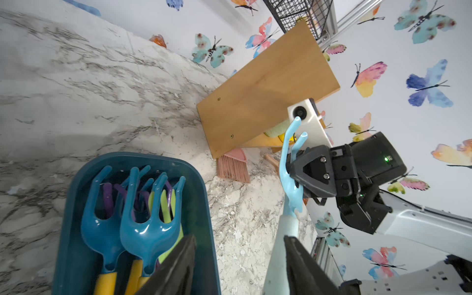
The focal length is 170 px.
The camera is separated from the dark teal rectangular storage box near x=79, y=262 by 18.2 cm.
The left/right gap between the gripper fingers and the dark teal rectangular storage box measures 17.5 cm left.
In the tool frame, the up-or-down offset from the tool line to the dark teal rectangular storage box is 9.7 cm down.
